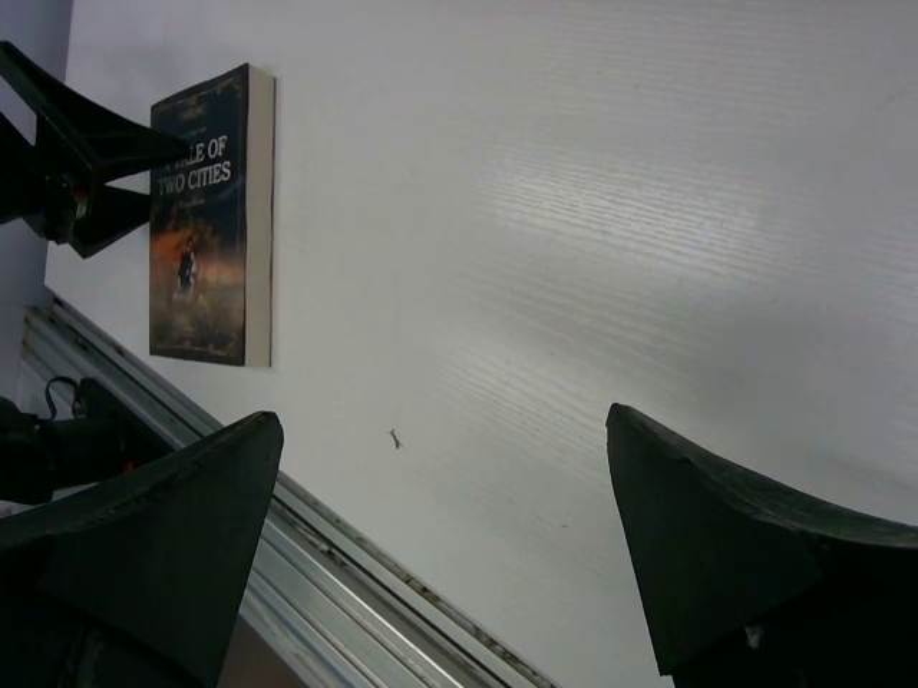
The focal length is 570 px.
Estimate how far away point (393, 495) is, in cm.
34.2
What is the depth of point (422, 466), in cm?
32.8
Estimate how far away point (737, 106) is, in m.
0.22
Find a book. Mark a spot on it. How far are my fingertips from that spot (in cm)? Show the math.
Where the fingertips would meet: at (441, 421), depth ≈ 14.9 cm
Book: at (211, 199), depth ≈ 41.2 cm
Forward = object depth - fingertip depth = 41.2 - 14.9 = 26.3 cm
Right of the fingertips ≈ -17.8 cm
Down from the fingertips ≈ -12.8 cm
Distance = √(forward² + right² + down²) = √(26.3² + (-17.8)² + (-12.8)²) = 34.2 cm
